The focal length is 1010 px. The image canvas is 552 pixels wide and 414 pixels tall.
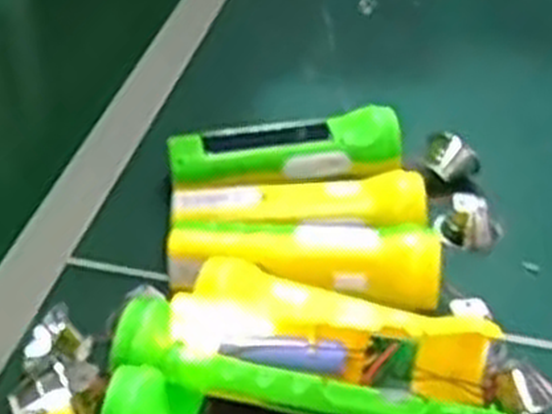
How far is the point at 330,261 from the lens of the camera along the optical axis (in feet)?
1.987

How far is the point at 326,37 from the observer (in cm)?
94.9

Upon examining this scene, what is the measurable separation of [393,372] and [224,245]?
0.481 feet

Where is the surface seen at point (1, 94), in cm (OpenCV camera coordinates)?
(-46.4, -19.1, 167.5)

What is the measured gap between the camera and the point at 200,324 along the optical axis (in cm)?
51.3

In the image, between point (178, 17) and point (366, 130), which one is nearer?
point (366, 130)

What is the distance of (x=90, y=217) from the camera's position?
69.0 cm

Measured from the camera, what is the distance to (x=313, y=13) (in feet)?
3.266

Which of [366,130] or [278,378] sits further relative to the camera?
[366,130]

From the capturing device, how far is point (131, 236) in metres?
0.682

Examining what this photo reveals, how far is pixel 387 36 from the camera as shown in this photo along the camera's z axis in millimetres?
950

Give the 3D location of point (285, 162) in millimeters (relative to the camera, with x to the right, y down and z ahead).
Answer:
(6, -32, 713)

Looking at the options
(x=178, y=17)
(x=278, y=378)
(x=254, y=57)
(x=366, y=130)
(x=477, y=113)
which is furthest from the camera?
(x=178, y=17)

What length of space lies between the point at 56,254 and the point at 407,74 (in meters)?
0.376

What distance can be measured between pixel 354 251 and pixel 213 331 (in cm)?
12.4

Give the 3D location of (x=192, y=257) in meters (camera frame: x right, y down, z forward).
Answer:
(-0.051, 0.031, 0.613)

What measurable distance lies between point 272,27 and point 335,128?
0.901ft

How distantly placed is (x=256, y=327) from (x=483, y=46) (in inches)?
19.78

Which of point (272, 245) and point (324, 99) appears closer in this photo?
point (272, 245)

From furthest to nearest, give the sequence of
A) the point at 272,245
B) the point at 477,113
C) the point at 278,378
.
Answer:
the point at 477,113 > the point at 272,245 > the point at 278,378

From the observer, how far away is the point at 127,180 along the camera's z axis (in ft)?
2.410

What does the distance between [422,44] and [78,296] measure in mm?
444

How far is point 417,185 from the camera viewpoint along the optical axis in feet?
2.157
